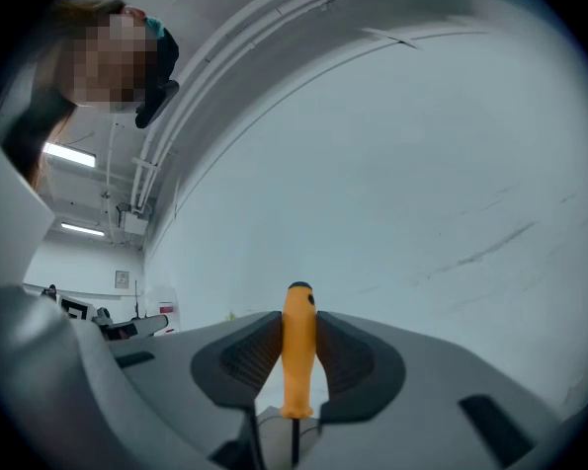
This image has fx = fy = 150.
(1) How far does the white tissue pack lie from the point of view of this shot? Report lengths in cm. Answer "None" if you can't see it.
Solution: None
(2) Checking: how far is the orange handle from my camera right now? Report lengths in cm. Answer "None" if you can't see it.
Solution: I'd estimate 9.5 cm.
